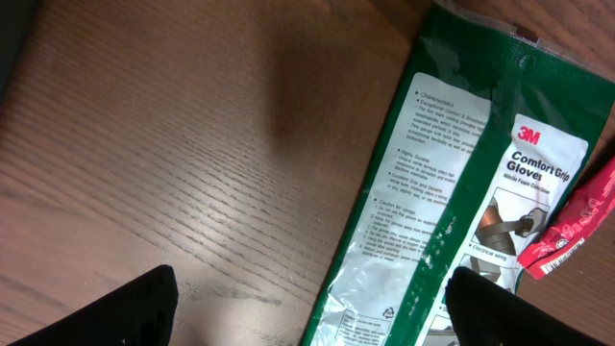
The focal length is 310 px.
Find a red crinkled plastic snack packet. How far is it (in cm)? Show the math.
Pixel: (588, 208)
Endpoints: (563, 208), (591, 233)
Size in the image = √((591 - 563)² + (233 - 208)²) = 38 px
Actual size ≈ 2.4 cm
Distance from the camera = focal length × actual size / size in the image = 310 × 2.4 / 38 = 19.6 cm
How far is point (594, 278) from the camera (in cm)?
22.8
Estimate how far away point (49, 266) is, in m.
0.20
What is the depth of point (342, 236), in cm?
21.0
